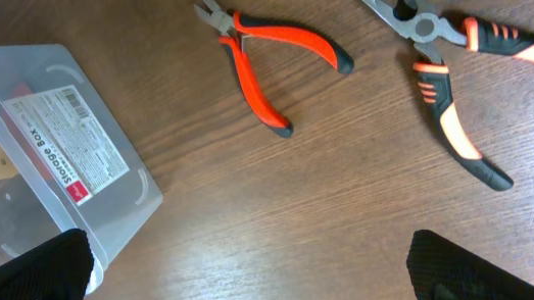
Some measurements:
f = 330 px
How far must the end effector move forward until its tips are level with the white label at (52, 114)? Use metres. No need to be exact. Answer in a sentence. The axial distance from the jaws to the white label at (52, 114) is 0.14 m.
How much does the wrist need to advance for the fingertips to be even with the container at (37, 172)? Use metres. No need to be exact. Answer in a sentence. The approach-axis offset between the TCP and the container at (37, 172) is 0.10 m.
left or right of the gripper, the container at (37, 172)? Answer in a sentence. In the photo, the container at (37, 172) is found to the left of the gripper.
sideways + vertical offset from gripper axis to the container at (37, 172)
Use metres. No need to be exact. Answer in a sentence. To line the gripper up with the container at (37, 172) in its own frame, it should move 0.13 m to the left and 0.04 m down.
